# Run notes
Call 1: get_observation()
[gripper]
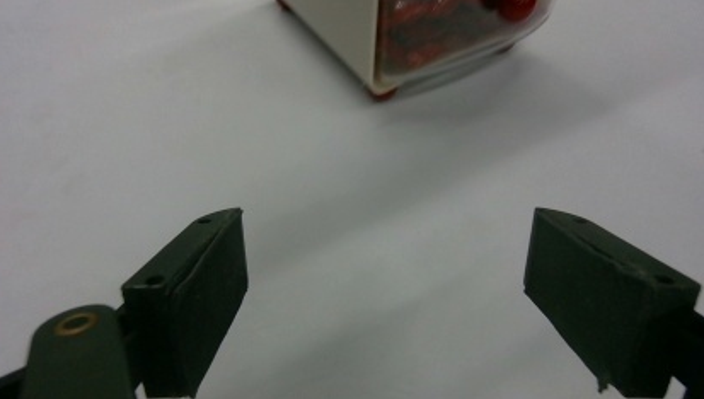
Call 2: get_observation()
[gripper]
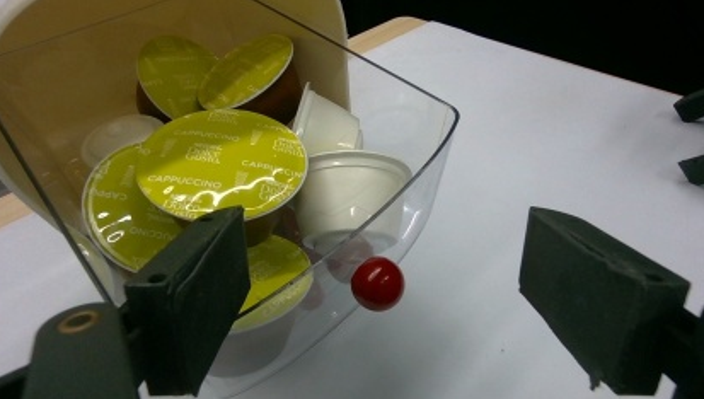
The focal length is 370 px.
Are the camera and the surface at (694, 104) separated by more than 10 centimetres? yes
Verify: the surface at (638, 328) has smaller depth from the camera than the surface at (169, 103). yes
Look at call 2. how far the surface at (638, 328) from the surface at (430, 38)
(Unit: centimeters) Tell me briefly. Just about 54.5 centimetres.
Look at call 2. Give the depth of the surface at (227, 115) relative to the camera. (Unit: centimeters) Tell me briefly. Around 15.4 centimetres.
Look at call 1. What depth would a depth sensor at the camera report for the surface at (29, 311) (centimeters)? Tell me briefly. Roughly 14.0 centimetres from the viewpoint.
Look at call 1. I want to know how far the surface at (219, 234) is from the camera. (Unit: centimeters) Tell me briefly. 8.2 centimetres or so.
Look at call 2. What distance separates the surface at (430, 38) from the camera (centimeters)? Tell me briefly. Roughly 53.9 centimetres.
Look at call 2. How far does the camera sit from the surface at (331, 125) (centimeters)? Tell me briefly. 17.0 centimetres from the camera.
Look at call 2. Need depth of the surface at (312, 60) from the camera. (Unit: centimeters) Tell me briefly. Close to 17.3 centimetres.
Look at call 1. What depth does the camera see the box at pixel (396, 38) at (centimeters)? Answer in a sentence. Its depth is about 16.9 centimetres.
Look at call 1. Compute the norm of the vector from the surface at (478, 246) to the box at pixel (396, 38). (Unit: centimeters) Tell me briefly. Roughly 10.0 centimetres in a straight line.
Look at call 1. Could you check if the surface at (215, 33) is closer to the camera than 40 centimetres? yes
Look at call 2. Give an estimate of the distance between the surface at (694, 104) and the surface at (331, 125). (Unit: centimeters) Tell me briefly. About 37.6 centimetres apart.
